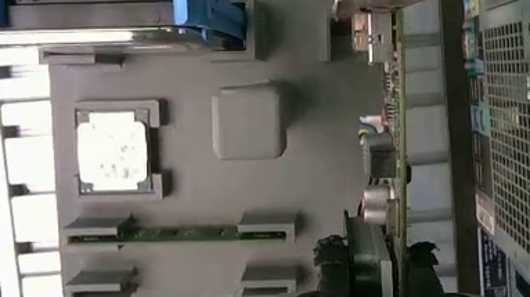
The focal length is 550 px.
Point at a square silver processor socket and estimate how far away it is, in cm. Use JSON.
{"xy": [114, 141], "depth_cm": 34.1}
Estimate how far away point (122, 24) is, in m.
0.207
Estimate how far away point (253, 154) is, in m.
0.220
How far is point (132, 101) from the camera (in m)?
0.343
